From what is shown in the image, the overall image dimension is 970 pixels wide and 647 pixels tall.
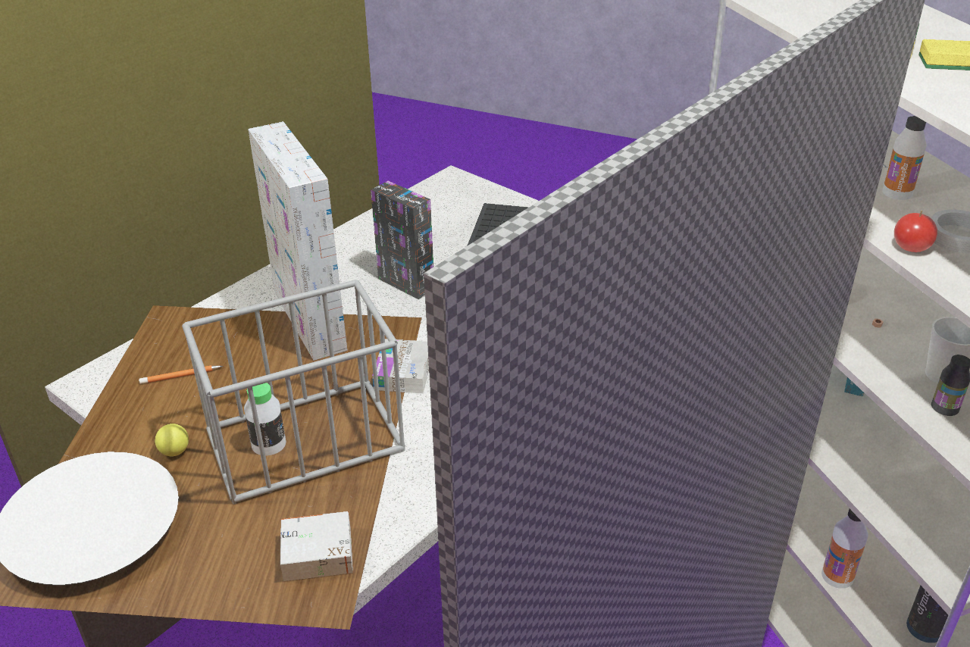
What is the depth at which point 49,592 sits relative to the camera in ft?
3.828

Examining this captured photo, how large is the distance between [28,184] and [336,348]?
55.0cm

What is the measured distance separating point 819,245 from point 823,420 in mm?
771

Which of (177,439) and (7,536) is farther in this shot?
(177,439)

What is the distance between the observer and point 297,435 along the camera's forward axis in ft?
4.115

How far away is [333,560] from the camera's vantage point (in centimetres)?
116.6

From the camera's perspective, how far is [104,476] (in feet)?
4.271

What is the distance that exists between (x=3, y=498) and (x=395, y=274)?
1498mm

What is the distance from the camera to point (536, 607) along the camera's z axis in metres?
1.063

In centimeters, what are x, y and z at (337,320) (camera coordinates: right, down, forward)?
(-21.7, -0.4, 148.4)

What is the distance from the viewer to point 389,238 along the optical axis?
1.603 meters

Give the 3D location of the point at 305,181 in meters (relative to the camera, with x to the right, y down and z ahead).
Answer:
(-0.239, -0.189, 1.342)

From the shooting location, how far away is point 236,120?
182.9 centimetres

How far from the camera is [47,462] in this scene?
5.904ft

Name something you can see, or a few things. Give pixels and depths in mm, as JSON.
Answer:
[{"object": "bottle", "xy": [266, 420], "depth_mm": 1308}, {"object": "box", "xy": [402, 237], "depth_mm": 1578}]

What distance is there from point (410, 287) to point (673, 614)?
643mm

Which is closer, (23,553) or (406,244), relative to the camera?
(23,553)

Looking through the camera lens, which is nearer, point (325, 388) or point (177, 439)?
point (325, 388)
